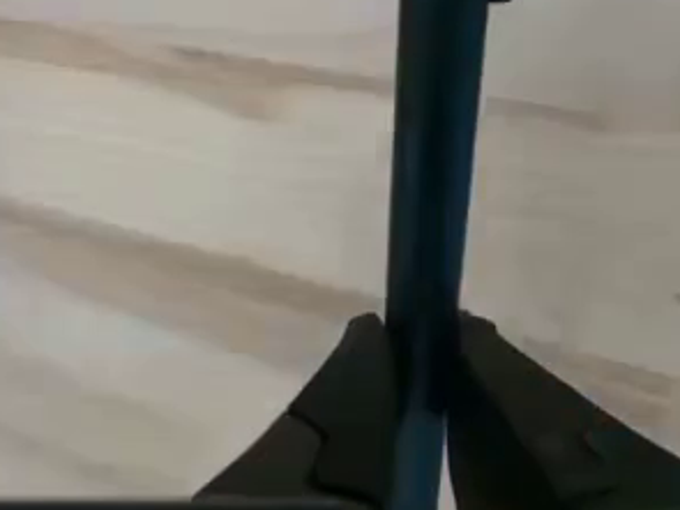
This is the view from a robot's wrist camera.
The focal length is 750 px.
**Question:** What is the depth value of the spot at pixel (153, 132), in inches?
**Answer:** about 6.3 in

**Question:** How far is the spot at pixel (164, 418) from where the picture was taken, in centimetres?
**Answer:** about 17.8 cm

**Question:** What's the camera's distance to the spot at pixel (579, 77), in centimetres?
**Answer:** about 12.4 cm

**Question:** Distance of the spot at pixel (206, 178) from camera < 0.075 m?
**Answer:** no

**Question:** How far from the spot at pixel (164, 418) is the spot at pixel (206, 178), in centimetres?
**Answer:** about 6.0 cm

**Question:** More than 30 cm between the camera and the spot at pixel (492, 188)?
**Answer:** no

